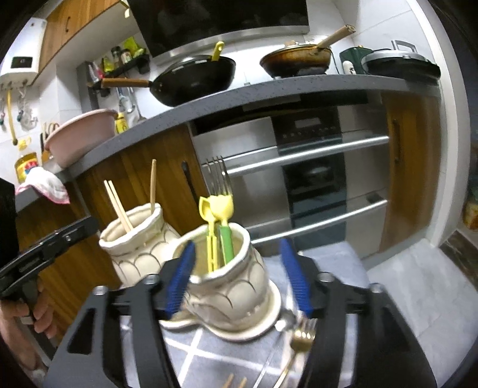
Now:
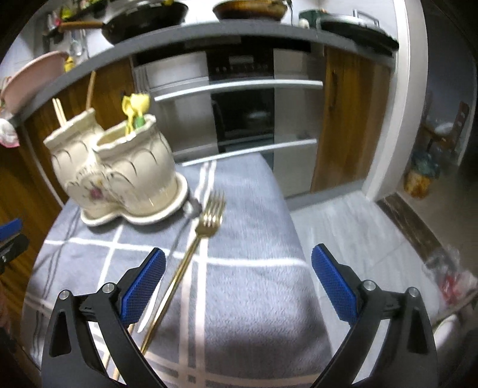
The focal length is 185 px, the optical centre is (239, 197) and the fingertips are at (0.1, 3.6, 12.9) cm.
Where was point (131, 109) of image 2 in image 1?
[211, 214]
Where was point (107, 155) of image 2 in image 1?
[195, 288]
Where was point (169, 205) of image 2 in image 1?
[262, 321]
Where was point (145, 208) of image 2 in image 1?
[236, 327]
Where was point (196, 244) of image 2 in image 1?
[292, 361]
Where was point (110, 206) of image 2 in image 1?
[186, 314]
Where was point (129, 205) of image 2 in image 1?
[214, 322]
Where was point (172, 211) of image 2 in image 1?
[266, 329]
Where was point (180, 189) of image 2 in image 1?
[272, 303]
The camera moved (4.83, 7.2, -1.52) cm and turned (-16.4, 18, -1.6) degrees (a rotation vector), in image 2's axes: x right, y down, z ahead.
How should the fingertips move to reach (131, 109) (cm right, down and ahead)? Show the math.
Match in image 1: (211, 214)
Lens distortion: too large to triangulate
Depth by eye ≈ 17.9 cm
Right of the camera ≈ -13.3 cm
Down from the camera ≈ -10.8 cm
Offset = (right, down, depth) - fingertips = (-13.3, -10.8, 17.9) - (0.1, 3.6, 12.9) = (-13.4, -14.4, 5.0) cm
Between the fingers? no
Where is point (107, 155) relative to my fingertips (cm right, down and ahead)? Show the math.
Match in image 1: (195, 288)
Lens distortion: too large to triangulate
Depth by eye ≈ 14.2 cm
Right of the camera ≈ -12.8 cm
Down from the camera ≈ -4.0 cm
Offset = (right, down, depth) - fingertips = (-12.8, -4.0, 14.2) - (0.1, 3.6, 12.9) = (-12.9, -7.6, 1.3) cm
Between the fingers? no
